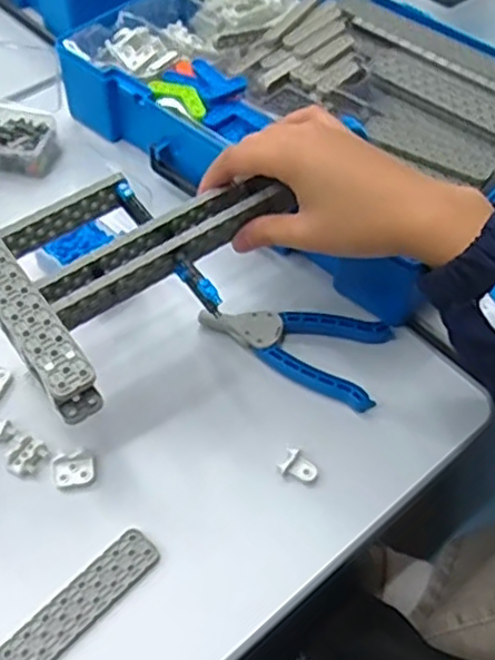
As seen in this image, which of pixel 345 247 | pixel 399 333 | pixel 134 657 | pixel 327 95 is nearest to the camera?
pixel 134 657

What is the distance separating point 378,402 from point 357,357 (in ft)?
0.119

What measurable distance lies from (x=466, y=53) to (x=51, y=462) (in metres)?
0.473

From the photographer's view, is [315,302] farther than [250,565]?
Yes

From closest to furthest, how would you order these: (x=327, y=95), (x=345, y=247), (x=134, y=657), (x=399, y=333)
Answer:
(x=134, y=657)
(x=345, y=247)
(x=399, y=333)
(x=327, y=95)

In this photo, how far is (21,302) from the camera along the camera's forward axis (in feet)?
1.313

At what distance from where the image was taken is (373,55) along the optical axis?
629 millimetres

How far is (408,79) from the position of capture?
60.8 cm

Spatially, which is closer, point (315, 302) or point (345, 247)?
point (345, 247)

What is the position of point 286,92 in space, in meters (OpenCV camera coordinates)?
(0.031, -0.191, 0.603)

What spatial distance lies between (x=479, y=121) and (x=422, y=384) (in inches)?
8.82

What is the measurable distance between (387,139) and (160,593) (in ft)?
1.184

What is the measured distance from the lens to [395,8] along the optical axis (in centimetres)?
67.6

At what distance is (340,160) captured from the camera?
40.7cm

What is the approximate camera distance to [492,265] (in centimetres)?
36.9

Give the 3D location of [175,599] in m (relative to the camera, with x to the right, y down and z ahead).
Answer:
(-0.040, 0.150, 0.396)

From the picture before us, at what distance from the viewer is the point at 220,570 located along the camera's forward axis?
407 mm

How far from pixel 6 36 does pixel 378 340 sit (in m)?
0.492

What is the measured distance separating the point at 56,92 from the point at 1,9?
0.676ft

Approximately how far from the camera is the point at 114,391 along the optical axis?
0.486m

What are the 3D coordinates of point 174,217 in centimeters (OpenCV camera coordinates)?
(-4.5, -6.9, 45.2)

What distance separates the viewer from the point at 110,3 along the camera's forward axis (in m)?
0.688
